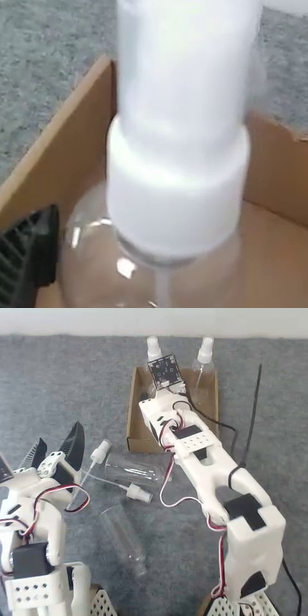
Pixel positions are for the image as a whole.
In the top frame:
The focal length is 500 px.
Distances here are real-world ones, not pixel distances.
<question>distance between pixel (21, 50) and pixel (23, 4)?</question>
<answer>1.5 in</answer>
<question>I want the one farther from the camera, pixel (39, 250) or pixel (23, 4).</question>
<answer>Pixel (23, 4)</answer>
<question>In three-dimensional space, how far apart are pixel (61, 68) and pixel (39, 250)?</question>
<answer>6.6 in</answer>
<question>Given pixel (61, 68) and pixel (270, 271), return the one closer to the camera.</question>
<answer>Pixel (270, 271)</answer>
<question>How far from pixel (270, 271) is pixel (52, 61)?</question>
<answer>6.0 in</answer>
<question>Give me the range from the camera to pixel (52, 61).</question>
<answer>10.6 in</answer>
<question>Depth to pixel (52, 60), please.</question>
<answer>10.6 in</answer>
